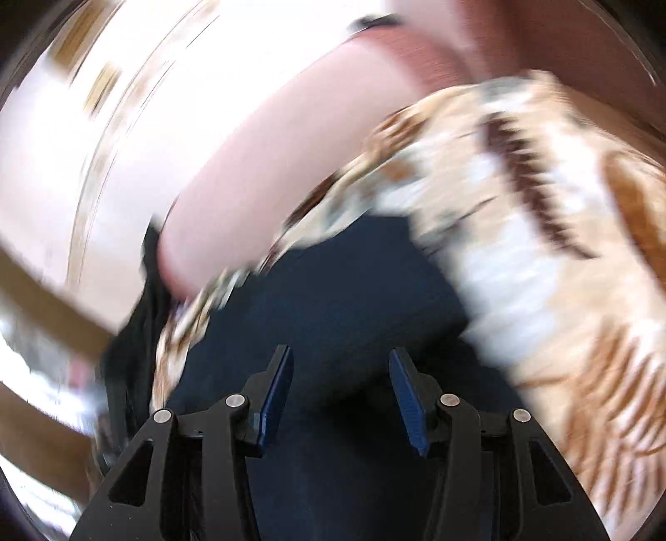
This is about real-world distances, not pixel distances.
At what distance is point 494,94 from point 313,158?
286 mm

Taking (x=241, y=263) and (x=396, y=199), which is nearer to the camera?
(x=396, y=199)

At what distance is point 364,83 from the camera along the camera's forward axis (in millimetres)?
304

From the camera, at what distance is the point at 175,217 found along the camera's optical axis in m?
0.472

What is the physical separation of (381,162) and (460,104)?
14.4 cm

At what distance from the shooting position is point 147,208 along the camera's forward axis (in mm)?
622

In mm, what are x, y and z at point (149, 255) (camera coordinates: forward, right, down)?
(543, -495, -70)

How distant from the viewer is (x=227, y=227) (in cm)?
44.2

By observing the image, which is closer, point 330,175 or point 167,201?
point 330,175

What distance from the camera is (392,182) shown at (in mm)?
303

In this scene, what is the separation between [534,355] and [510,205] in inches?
5.29

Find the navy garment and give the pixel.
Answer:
(341, 291)

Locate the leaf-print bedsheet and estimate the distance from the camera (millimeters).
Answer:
(540, 271), 141 millimeters

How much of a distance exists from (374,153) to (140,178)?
2.281 ft

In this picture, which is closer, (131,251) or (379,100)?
(379,100)

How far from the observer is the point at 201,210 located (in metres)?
0.438

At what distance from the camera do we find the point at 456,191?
0.765 feet

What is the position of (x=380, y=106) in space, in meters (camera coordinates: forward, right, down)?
(0.314, 0.066, -0.264)

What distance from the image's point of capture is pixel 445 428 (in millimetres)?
65
